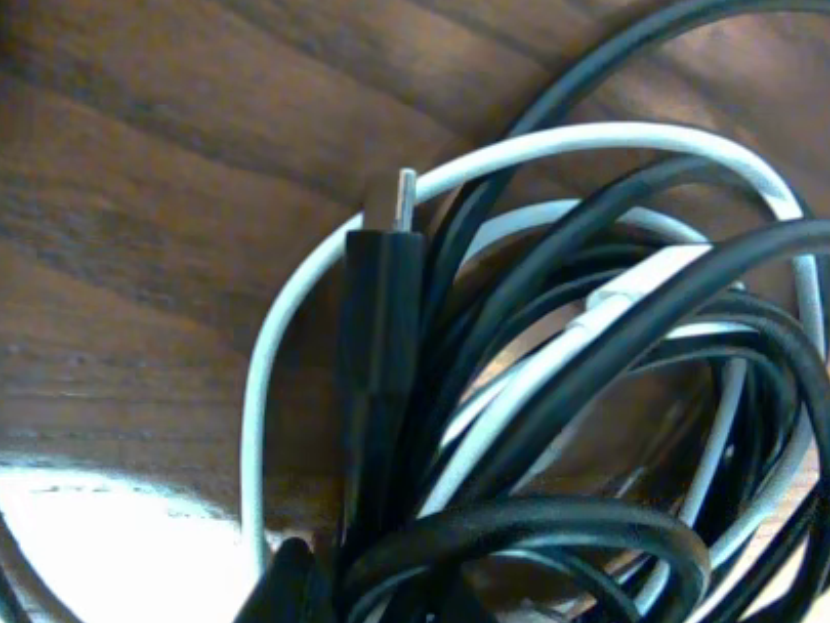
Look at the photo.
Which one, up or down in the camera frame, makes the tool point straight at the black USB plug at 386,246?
Up.

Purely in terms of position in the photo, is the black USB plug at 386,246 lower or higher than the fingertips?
Higher.

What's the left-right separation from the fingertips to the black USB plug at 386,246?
Right by 0.1 inches.

